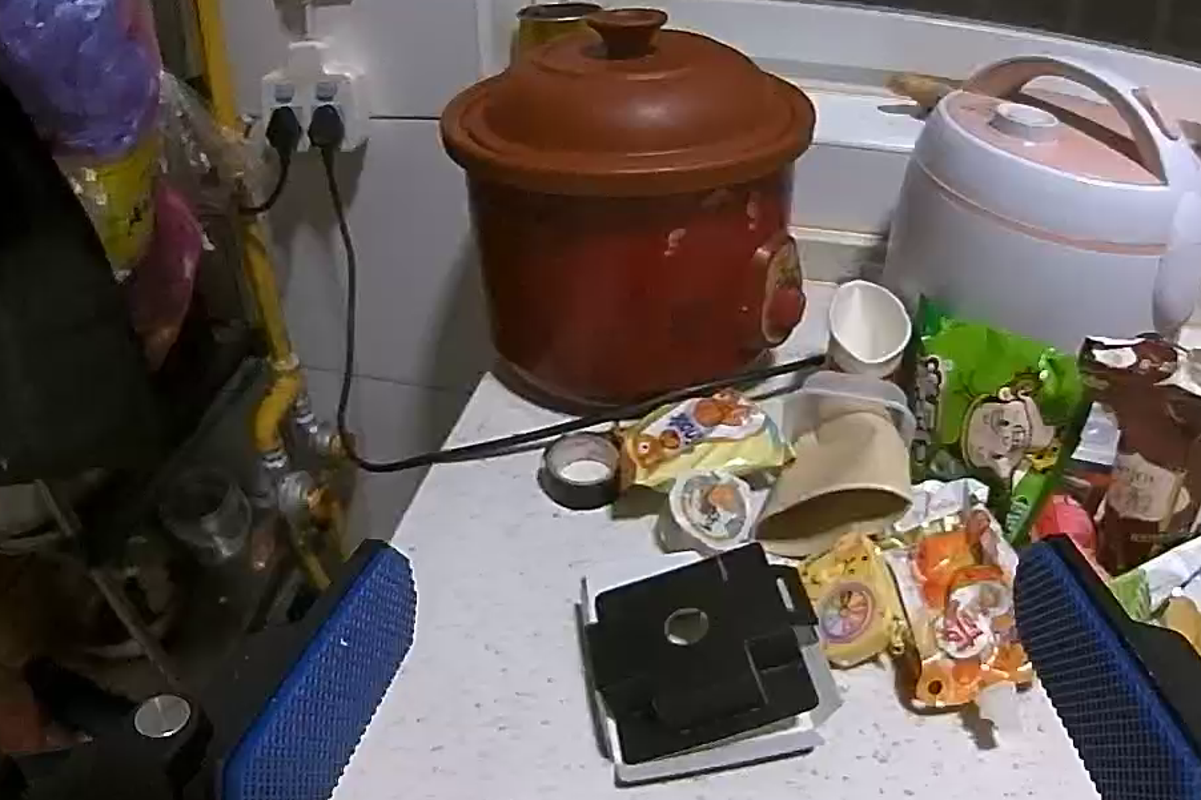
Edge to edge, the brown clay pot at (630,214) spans twenty centimetres.
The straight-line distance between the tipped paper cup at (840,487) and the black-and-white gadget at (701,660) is eleven centimetres.
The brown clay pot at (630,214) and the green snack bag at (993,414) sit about twenty-two centimetres from each other.
